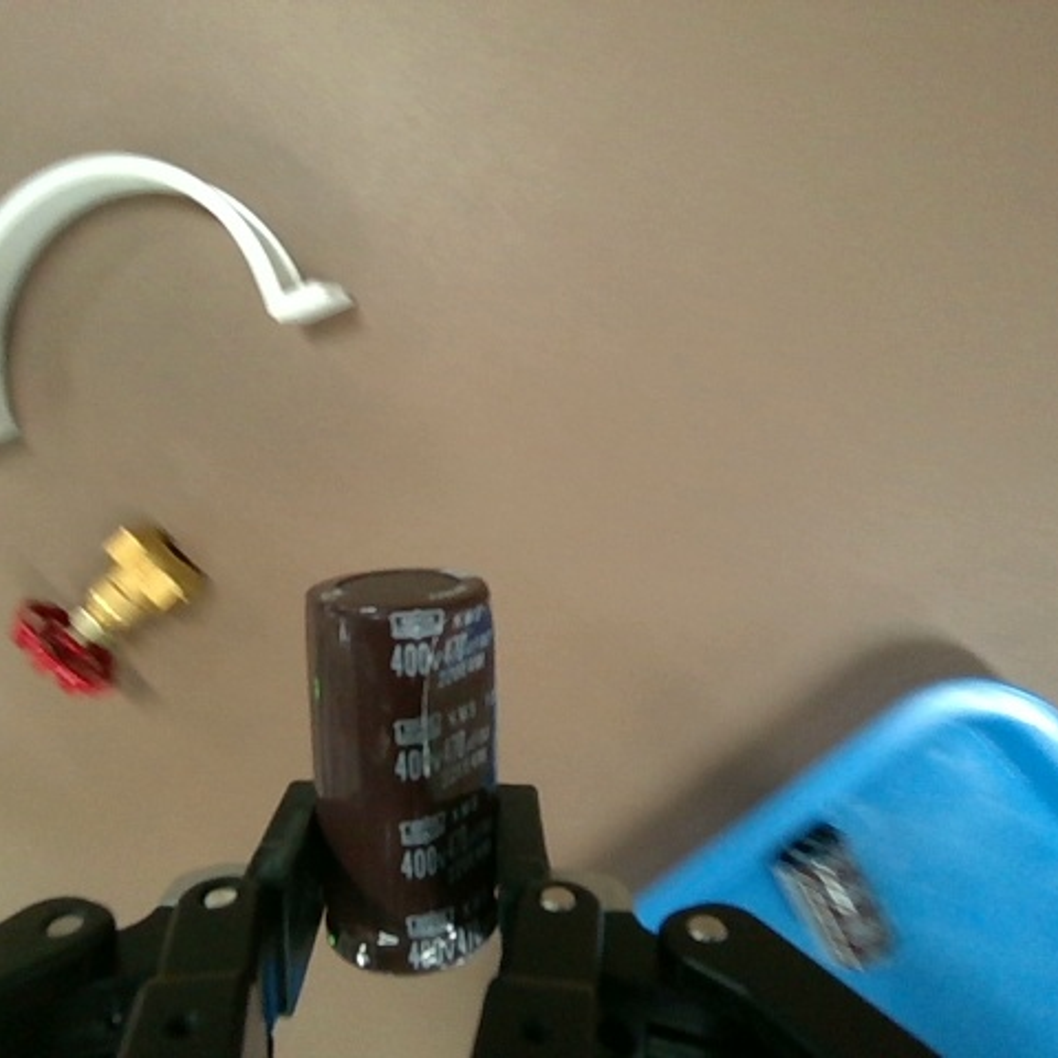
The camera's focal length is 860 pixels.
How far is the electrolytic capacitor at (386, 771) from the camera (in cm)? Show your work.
Real size ≈ 2.9 cm
Edges: (313, 772), (494, 770)
Apparent size = √((494 - 313)² + (772 - 770)²) = 181 px
Depth = focal length · real size / apparent size = 860 · 2.9 / 181 = 13.8 cm
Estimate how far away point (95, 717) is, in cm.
41.3
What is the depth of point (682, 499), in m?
0.345
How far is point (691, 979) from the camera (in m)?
0.103
